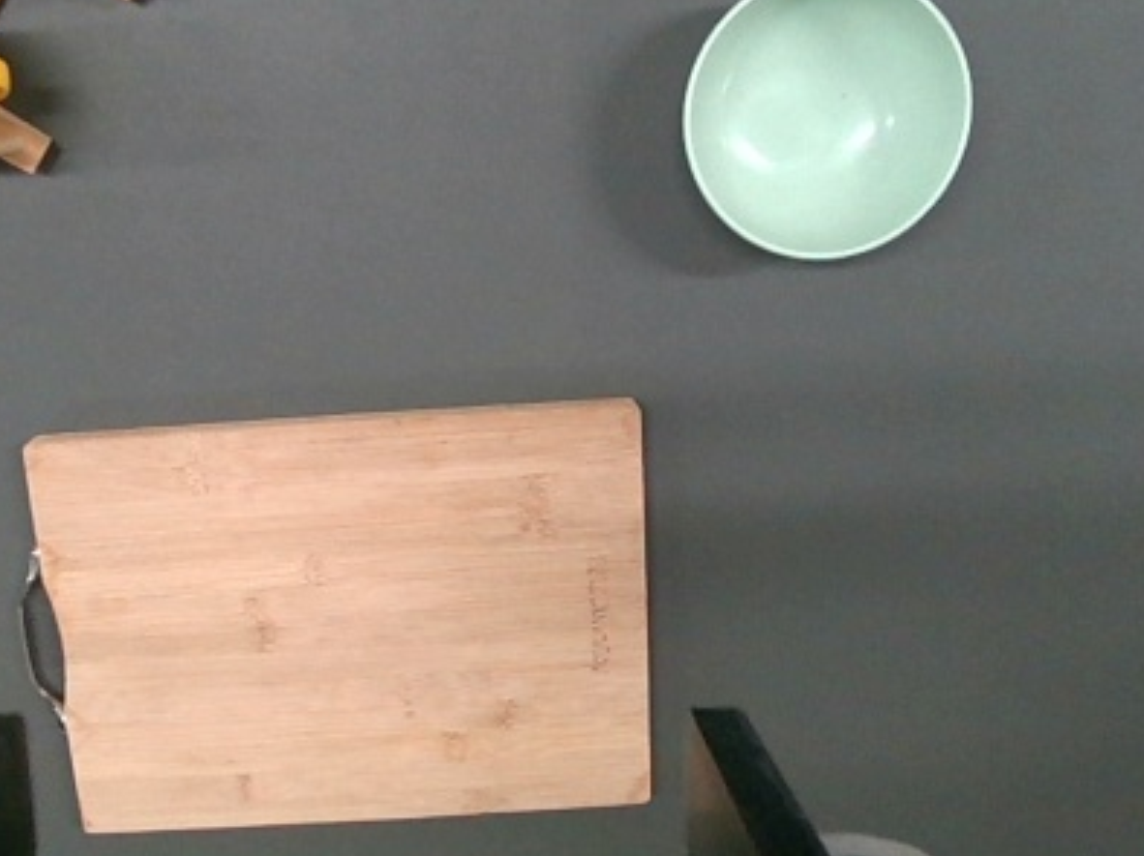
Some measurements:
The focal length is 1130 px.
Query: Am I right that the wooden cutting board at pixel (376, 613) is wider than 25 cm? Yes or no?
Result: Yes
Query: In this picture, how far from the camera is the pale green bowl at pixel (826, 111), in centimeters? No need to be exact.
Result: 56
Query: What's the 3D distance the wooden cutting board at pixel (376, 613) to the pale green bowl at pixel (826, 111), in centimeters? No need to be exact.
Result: 35
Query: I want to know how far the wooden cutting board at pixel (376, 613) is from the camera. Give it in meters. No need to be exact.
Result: 0.62
